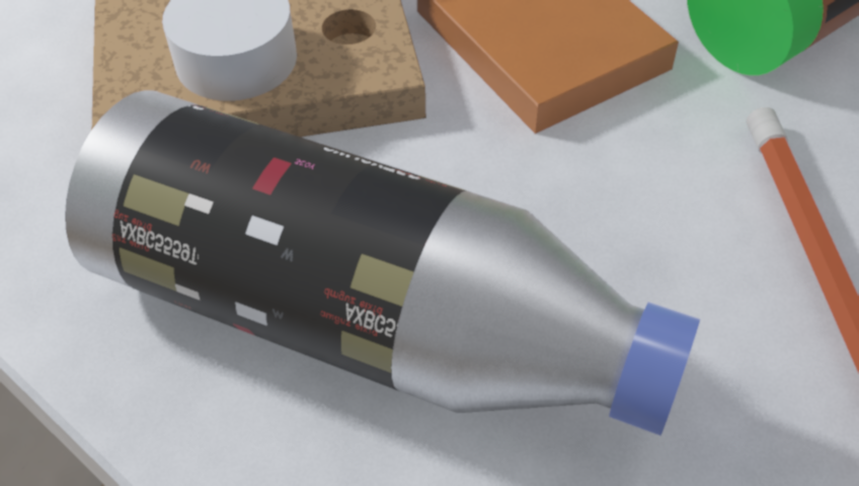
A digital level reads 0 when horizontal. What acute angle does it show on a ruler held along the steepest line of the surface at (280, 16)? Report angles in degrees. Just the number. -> 0
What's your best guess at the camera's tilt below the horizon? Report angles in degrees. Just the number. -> 52
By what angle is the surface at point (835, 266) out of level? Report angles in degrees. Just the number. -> 1
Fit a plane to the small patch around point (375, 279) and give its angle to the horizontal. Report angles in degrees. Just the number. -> 38
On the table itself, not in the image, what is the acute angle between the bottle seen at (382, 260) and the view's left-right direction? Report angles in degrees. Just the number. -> 24
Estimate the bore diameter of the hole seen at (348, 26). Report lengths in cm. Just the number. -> 1.9
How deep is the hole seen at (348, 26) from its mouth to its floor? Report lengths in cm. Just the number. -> 1.1
